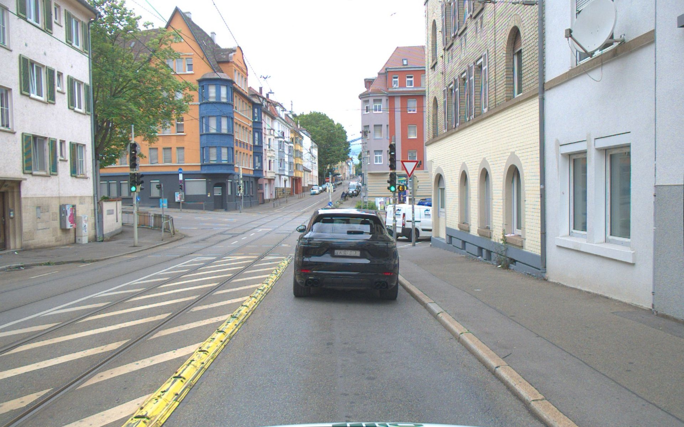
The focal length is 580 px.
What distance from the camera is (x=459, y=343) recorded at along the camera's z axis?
7242mm

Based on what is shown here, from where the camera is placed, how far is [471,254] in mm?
18835

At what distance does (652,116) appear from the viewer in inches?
323

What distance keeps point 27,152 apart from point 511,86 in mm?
18594

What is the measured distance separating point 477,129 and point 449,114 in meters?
4.29

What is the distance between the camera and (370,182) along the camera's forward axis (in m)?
78.9

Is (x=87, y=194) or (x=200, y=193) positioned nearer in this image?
(x=87, y=194)

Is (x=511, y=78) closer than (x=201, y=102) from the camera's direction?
Yes

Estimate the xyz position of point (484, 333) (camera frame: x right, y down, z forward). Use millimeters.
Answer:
(1747, 1507, 7354)

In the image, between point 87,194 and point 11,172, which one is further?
point 87,194

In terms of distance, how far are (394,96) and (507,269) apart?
2575 inches

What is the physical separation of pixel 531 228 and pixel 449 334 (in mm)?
6280

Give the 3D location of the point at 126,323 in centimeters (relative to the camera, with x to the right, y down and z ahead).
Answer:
(-313, 154, 813)

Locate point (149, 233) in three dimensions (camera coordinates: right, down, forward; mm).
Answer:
(-11975, 1346, 34748)

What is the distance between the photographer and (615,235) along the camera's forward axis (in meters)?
9.75

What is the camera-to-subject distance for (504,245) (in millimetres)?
14894

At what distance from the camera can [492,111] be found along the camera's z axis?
16007 mm

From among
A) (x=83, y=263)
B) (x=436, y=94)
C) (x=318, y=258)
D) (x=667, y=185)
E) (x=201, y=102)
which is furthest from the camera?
(x=201, y=102)

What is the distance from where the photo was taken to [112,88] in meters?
37.5

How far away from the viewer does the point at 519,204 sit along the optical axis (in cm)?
1483

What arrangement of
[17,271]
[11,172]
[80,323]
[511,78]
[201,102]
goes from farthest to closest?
[201,102], [11,172], [17,271], [511,78], [80,323]

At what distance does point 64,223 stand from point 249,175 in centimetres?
5377

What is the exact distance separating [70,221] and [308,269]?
769 inches
